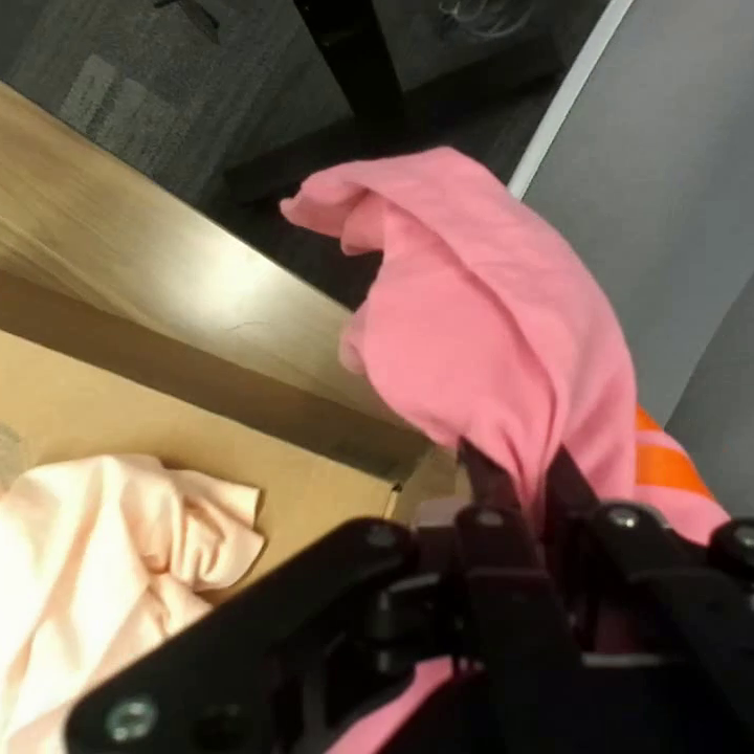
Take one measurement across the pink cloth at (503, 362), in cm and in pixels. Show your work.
Physical size: about 5.3 cm
Edge pixels: (430, 438), (590, 274)
Apparent size = sqrt((590 - 430)^2 + (438 - 274)^2) = 229 px
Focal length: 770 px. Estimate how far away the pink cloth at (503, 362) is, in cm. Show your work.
Distance from the camera = focal length * physical size / apparent size = 770 * 5.3 / 229 = 17.8 cm
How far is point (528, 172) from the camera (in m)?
0.32
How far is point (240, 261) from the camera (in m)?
0.70
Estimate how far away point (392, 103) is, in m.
1.19
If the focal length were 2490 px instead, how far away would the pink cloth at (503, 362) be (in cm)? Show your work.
Distance from the camera = focal length * physical size / apparent size = 2490 * 5.3 / 229 = 57.6 cm
